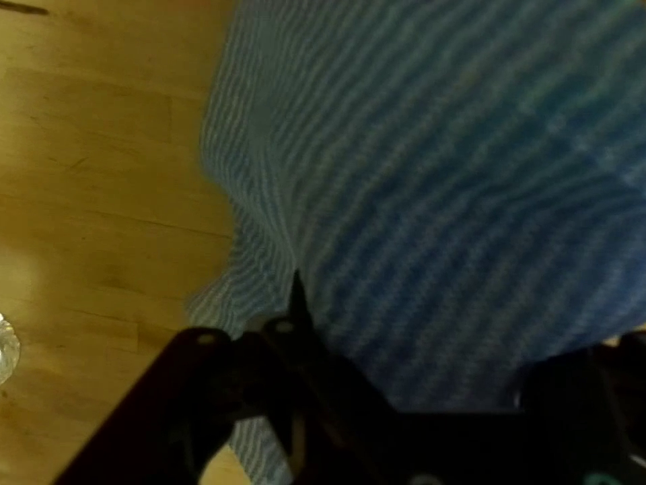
> Does pixel (23,285) sit beyond the 10 centimeters mark from the camera? Write 1 for yes and 0 for no.
1
> Estimate the camera's range to pixel (36,450).
35.3 centimeters
> What's the depth of pixel (159,133) in this frame?
24.3 centimeters
> Pixel (64,443) — depth?
34.7 centimeters
